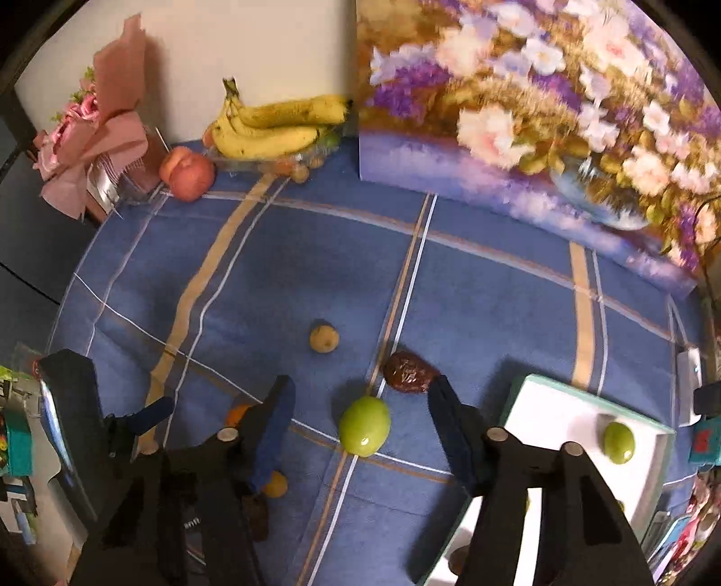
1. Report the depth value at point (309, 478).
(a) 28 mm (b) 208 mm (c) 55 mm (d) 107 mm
(b) 208 mm
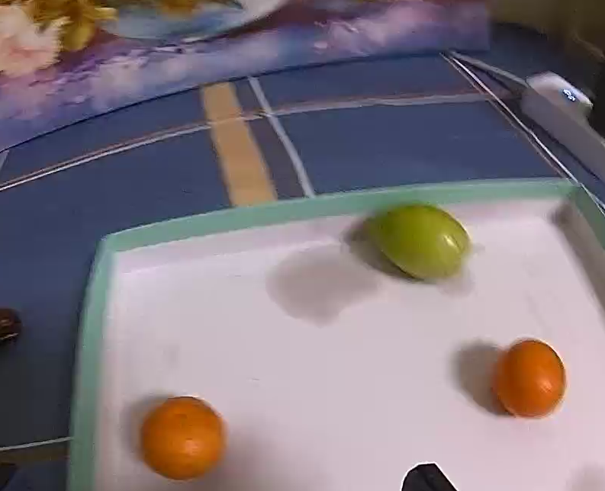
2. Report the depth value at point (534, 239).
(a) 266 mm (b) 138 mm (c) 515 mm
(a) 266 mm
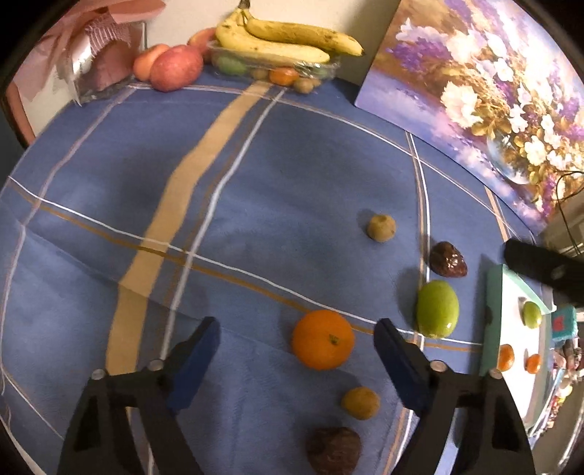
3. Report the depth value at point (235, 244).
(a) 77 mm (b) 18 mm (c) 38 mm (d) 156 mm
(d) 156 mm
